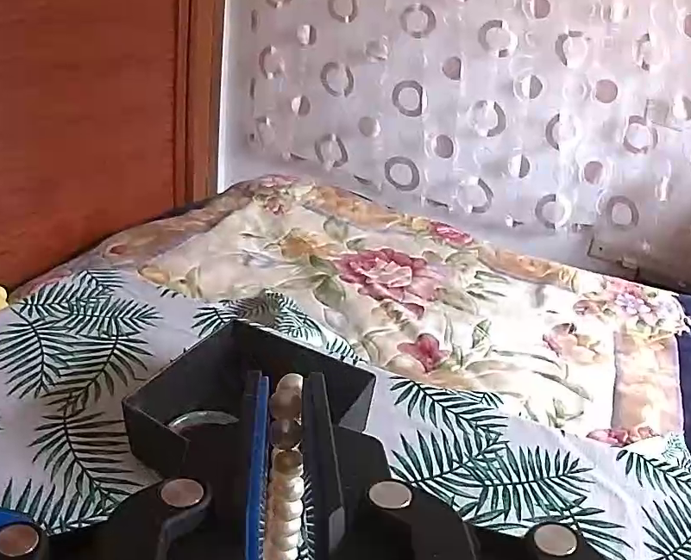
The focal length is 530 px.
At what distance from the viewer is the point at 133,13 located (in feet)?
3.643

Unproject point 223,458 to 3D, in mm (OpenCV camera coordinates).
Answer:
(-22, 34, 93)

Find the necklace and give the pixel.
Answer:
(279, 539)

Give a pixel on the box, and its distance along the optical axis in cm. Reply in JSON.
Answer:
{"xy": [207, 384], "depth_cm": 40.6}

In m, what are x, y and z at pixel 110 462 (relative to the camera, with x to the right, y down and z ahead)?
(-0.167, 0.135, 0.344)

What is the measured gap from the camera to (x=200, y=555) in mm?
72

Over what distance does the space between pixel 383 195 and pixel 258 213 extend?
100.1 cm

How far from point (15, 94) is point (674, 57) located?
2.106m

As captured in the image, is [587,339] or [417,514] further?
[587,339]

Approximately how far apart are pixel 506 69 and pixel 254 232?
1.249m

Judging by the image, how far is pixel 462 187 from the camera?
2.165m

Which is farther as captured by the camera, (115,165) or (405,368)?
(115,165)

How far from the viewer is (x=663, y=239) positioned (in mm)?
1872

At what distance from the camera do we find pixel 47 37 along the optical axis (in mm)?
906

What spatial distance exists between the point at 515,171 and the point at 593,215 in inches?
14.70

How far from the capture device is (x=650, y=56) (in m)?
1.639

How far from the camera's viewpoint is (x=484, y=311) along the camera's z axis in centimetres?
118.0

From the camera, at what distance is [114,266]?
101.7 centimetres

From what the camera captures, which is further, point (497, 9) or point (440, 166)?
point (440, 166)
